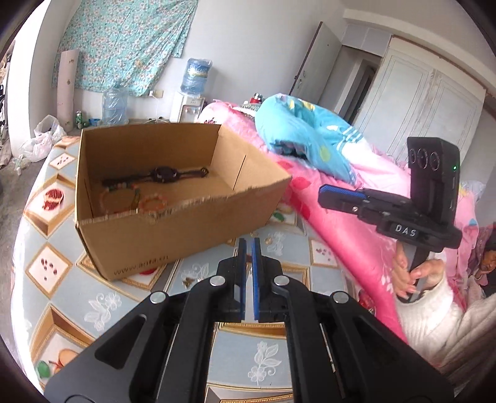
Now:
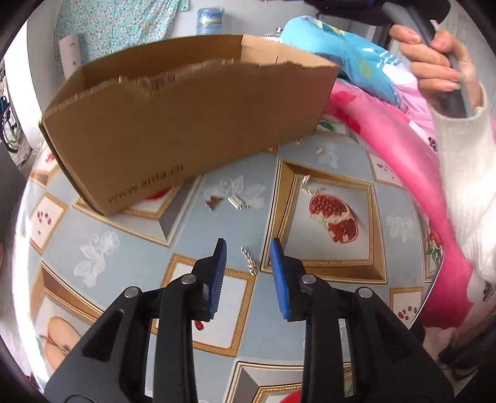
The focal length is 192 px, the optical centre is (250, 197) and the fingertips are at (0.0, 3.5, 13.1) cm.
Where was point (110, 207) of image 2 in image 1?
[113, 277]
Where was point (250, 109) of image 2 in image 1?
[218, 221]
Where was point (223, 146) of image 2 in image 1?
[196, 244]
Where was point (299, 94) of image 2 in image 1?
[255, 206]
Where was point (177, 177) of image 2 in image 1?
[163, 262]
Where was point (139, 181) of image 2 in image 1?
[138, 264]
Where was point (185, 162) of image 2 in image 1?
[170, 253]
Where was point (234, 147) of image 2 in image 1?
[204, 243]
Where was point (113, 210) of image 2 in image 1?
[115, 278]
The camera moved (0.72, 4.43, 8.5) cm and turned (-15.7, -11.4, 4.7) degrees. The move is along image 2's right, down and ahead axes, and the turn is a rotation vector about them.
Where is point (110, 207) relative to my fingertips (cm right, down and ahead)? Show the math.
Same point in image 1: (113, 277)
Lens distortion: too large to triangulate
Estimated depth ≈ 14.0 cm
Right of the camera ≈ -12.7 cm
Down from the camera ≈ 0.9 cm
Offset = (right, down, depth) − fingertips = (-12.7, 0.9, 14.0) − (0.0, 3.5, 13.1) = (-12.7, -2.6, 0.9) cm
If I closed now, would that point be between the fingertips? no
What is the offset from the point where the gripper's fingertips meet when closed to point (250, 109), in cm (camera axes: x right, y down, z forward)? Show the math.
Same point in image 1: (218, 221)
Lens distortion: too large to triangulate
Estimated depth ≈ 16.0 cm
Right of the camera ≈ 0.0 cm
Down from the camera ≈ -7.9 cm
Offset = (right, down, depth) − fingertips = (0.0, -7.9, 16.0) − (0.0, 3.5, 13.1) = (0.0, -11.4, 2.9) cm
If I closed now, would that point be between the fingertips? no
